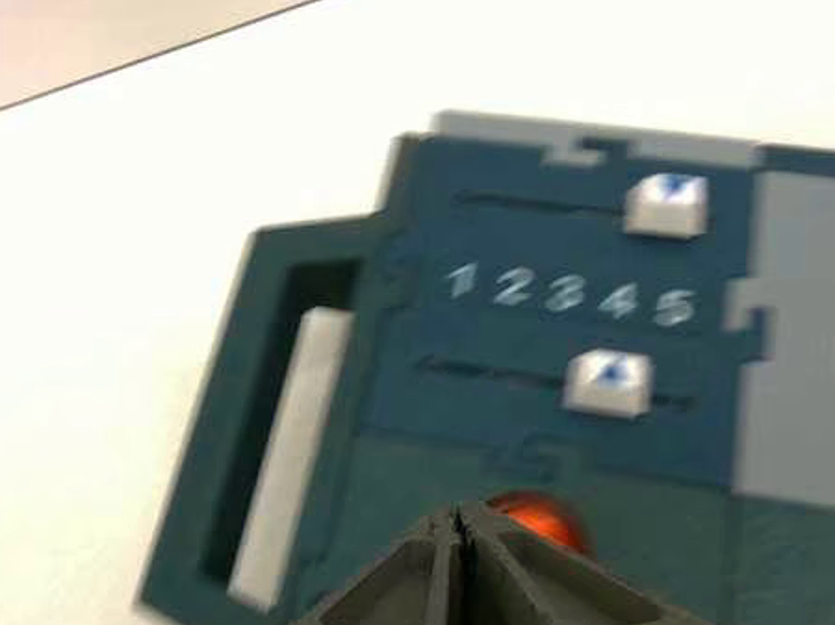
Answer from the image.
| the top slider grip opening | 2.3 centimeters |
